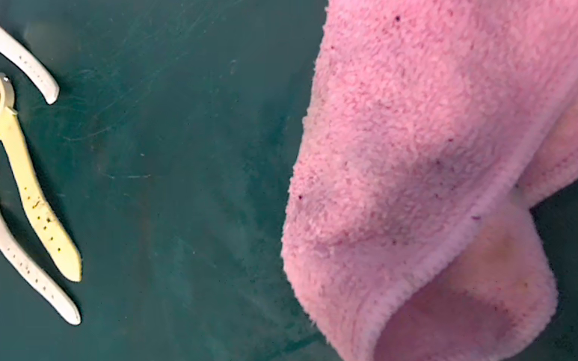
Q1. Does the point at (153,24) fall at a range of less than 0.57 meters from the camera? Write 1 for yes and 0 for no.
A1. 1

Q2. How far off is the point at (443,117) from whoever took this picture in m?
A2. 0.128 meters

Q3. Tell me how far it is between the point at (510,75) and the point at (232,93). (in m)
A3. 0.113 meters

